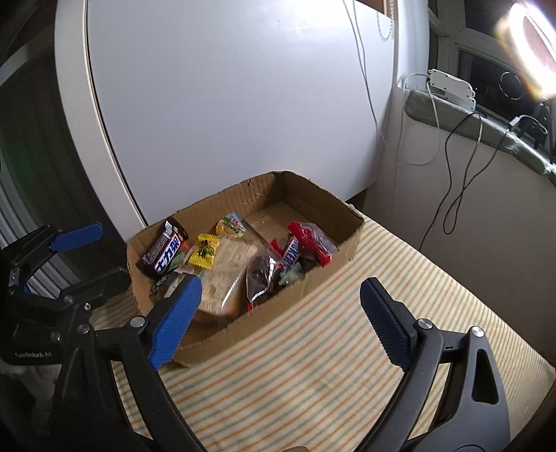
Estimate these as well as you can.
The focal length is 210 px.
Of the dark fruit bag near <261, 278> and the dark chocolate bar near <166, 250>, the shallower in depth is the dark fruit bag.
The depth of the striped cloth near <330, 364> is 17 centimetres.
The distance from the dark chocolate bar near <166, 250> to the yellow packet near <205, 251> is 6 centimetres.
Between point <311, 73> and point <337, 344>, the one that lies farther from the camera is point <311, 73>.
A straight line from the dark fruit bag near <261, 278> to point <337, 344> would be 11 centimetres long.
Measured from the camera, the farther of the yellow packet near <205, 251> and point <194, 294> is the yellow packet near <205, 251>.
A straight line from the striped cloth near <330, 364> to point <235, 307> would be 11 centimetres long.
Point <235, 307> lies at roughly 19 centimetres from the camera.
